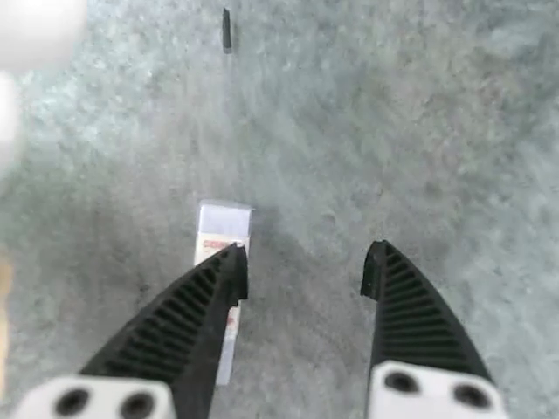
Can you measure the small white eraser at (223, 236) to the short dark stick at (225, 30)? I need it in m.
0.063
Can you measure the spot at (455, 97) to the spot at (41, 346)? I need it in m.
0.161
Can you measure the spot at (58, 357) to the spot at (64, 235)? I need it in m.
0.045
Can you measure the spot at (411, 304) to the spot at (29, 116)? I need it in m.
0.127
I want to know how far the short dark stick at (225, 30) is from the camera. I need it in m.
0.120
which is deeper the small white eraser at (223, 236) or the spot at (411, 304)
small white eraser at (223, 236)
